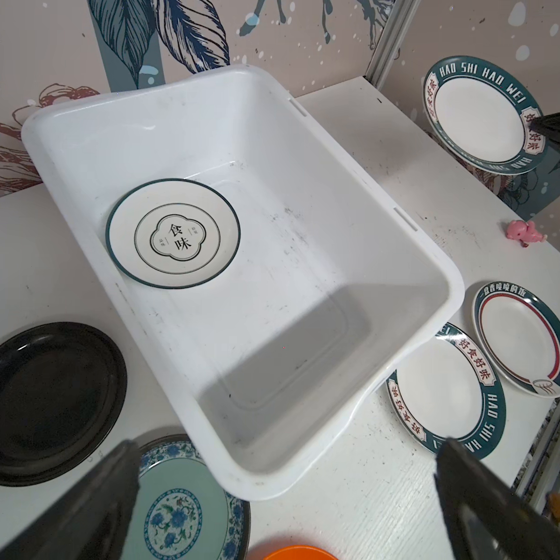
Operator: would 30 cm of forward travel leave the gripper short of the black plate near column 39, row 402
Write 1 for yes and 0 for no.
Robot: 0
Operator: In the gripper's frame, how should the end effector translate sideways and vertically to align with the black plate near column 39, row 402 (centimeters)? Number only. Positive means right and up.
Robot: [-25.6, -17.4]
